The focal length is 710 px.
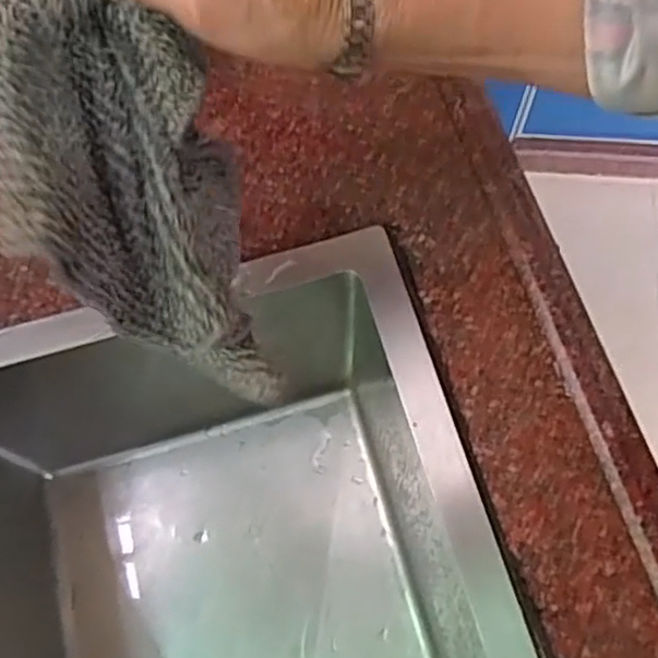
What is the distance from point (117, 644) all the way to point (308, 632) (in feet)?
0.49

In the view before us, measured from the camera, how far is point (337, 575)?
56.9cm

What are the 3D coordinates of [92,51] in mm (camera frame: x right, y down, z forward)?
(-108, -126, 326)

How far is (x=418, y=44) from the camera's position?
314 mm

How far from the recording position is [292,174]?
0.47 metres

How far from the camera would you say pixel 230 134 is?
0.48 metres

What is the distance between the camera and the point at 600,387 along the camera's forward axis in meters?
0.41

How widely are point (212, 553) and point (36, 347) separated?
0.787 ft

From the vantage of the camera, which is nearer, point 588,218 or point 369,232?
point 369,232

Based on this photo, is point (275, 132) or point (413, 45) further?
point (275, 132)

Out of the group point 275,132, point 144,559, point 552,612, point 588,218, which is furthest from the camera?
point 588,218

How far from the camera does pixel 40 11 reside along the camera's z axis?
29.2 centimetres

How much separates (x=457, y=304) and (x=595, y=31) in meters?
0.17

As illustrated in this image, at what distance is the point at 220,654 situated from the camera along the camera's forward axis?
546 mm

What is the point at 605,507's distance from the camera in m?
0.39

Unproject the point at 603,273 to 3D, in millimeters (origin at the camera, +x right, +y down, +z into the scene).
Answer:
(504, -102, 1314)

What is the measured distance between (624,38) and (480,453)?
219 mm

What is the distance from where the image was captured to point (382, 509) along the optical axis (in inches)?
22.87

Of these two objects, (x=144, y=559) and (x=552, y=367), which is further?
(x=144, y=559)

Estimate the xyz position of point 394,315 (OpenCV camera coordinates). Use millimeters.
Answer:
(40, -8, 430)

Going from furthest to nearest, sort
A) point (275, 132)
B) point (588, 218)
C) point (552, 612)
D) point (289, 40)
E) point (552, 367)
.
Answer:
point (588, 218) → point (275, 132) → point (552, 367) → point (552, 612) → point (289, 40)

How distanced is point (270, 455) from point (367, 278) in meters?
0.23

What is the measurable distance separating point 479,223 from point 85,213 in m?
0.24
